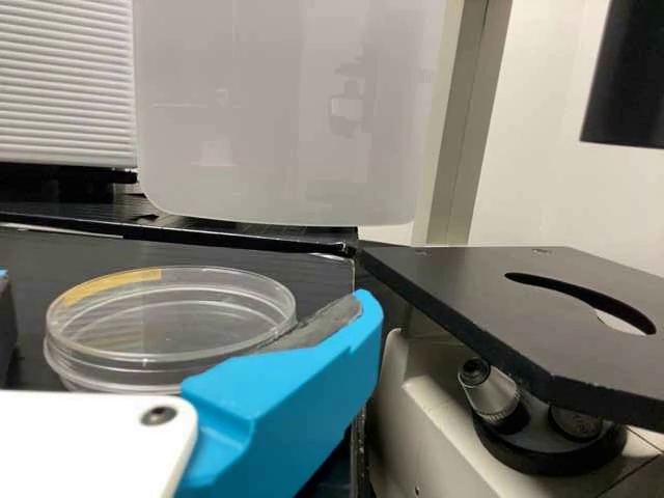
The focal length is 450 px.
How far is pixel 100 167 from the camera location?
467 mm

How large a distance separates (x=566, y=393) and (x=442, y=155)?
206 mm

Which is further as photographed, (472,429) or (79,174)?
(79,174)

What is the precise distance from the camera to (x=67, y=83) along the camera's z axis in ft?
1.428

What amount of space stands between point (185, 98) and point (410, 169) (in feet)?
0.639

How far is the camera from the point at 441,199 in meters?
0.318

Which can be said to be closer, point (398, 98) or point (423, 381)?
point (423, 381)

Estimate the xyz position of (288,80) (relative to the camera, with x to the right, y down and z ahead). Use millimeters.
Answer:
(-31, -137, 367)

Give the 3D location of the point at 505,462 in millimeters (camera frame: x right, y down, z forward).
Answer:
(77, 92, 197)

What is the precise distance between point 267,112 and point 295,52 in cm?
5.2

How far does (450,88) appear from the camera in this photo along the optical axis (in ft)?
0.994

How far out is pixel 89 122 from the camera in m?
0.453

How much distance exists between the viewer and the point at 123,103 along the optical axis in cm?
46.3

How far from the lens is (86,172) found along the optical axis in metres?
0.462

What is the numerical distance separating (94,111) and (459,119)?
35.4 cm

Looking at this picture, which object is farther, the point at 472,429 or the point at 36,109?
the point at 36,109

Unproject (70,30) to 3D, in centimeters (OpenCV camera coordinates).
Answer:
(-23.8, -20.3, 42.1)

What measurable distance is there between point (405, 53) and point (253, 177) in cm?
15.7

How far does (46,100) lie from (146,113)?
0.440 ft

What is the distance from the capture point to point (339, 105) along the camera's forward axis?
1.209 feet

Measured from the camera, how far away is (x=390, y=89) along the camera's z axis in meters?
0.362
